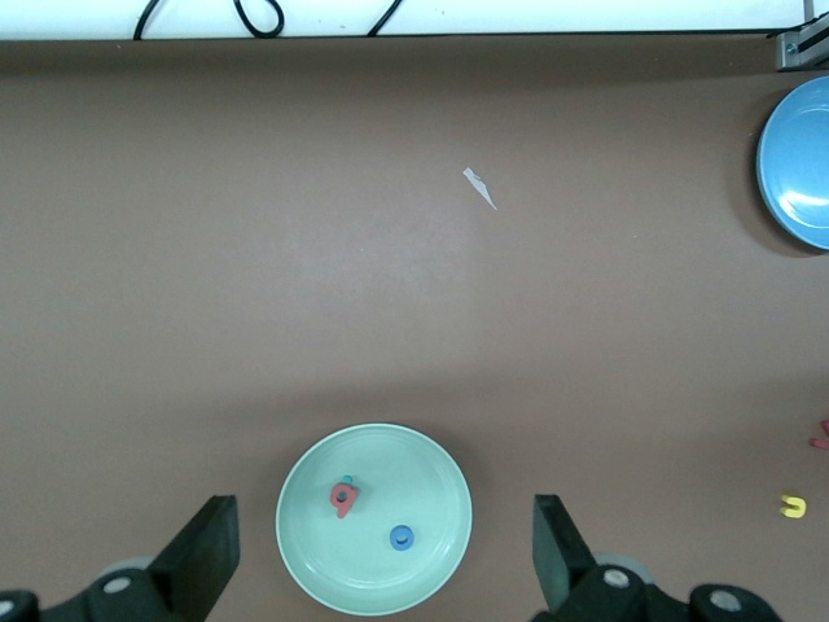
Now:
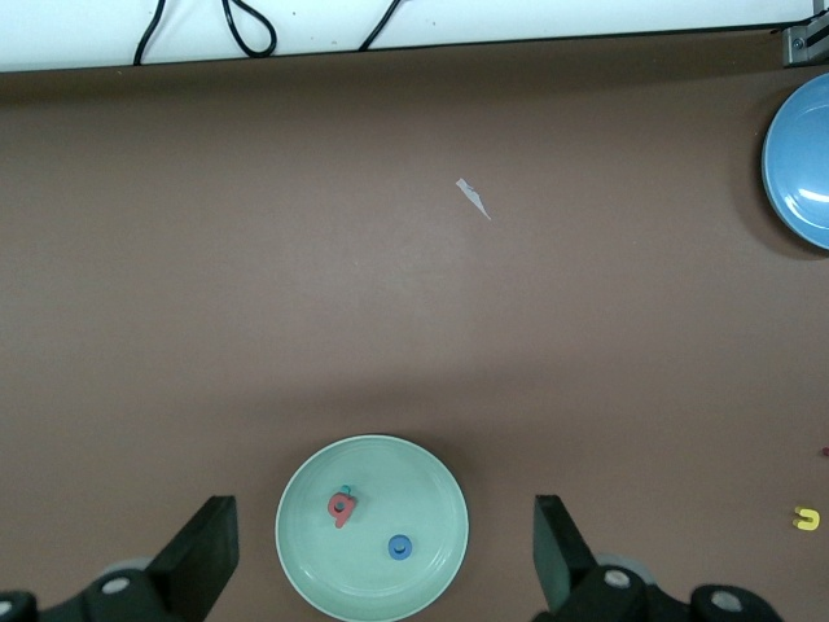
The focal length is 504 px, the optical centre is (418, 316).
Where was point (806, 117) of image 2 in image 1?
[798, 119]
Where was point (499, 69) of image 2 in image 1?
[507, 60]
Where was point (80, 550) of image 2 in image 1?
[67, 544]
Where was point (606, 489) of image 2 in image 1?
[606, 478]
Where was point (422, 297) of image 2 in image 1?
[428, 286]
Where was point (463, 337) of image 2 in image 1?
[467, 327]
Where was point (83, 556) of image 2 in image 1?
[70, 551]
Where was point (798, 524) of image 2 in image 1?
[785, 512]
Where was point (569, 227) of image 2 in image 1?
[573, 219]
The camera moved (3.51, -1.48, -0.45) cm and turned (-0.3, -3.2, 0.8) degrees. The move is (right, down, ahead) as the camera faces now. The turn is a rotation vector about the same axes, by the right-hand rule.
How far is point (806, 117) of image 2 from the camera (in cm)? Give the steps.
Same point in image 1: (798, 119)
Lens distortion: small
Without the rotation = (798, 119) rotated by (0.3, 3.2, -0.8) degrees = (842, 101)
Disparity in x = 842 - 806 = 36 px
Pixels from centre = 842 - 418 = 424 px
Depth = (focal length * move right - pixels from centre * move ahead) / disparity = (504 * 3.51 - 424 * (-0.45)) / 36 = (1769.04 - (-190.8)) / 36 = 1959.84 / 36 = 54.4 cm
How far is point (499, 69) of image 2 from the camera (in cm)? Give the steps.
Same point in image 1: (507, 60)
Lens distortion: small
Without the rotation = (507, 60) rotated by (0.3, 3.2, -0.8) degrees = (533, 52)
Disparity in x = 533 - 499 = 34 px
Pixels from centre = 533 - 418 = 115 px
Depth = (focal length * move right - pixels from centre * move ahead) / disparity = (504 * 3.51 - 115 * (-0.45)) / 34 = (1769.04 - (-51.75)) / 34 = 1820.79 / 34 = 53.6 cm
